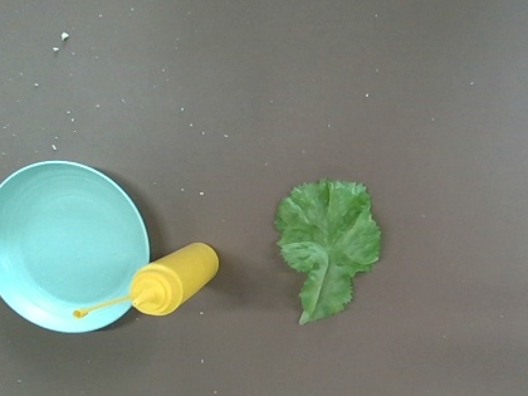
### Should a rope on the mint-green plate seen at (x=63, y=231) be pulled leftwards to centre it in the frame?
No.

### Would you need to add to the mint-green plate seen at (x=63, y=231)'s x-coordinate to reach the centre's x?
Yes.

